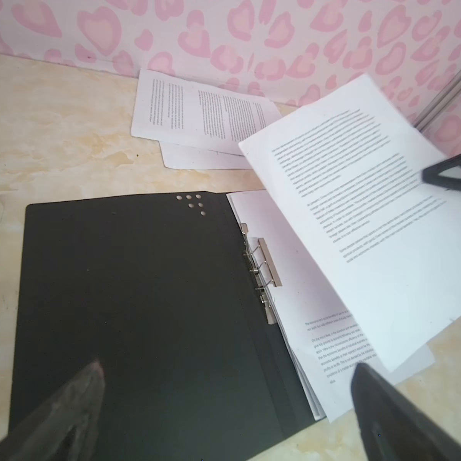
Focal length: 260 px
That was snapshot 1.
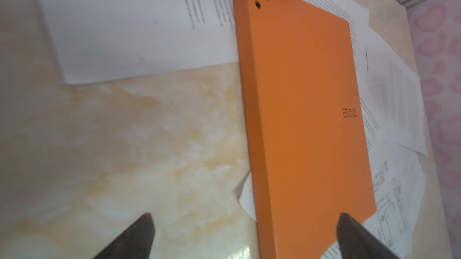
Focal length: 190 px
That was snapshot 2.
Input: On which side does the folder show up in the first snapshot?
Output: left
